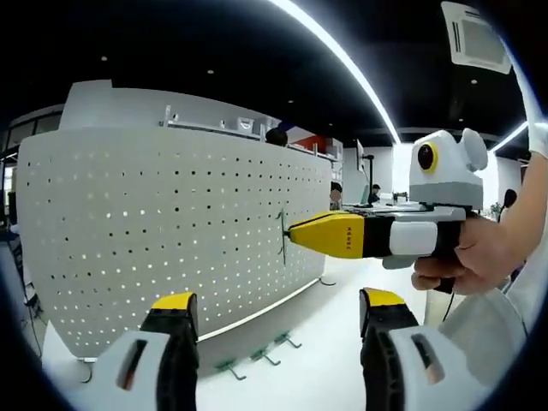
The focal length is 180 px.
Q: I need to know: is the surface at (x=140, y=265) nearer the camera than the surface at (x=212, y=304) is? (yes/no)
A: Yes.
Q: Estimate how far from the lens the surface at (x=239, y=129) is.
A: Somewhere near 245.5 centimeters.
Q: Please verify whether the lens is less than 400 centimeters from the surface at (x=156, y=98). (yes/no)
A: Yes.
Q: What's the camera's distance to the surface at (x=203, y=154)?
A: 24.7 centimeters or so.
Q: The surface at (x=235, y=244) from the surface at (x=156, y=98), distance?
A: About 287.7 centimeters, straight-line.
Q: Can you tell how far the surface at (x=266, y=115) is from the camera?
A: The depth is 343.5 centimeters.
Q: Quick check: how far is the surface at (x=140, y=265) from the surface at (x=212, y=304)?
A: 15.0 centimeters
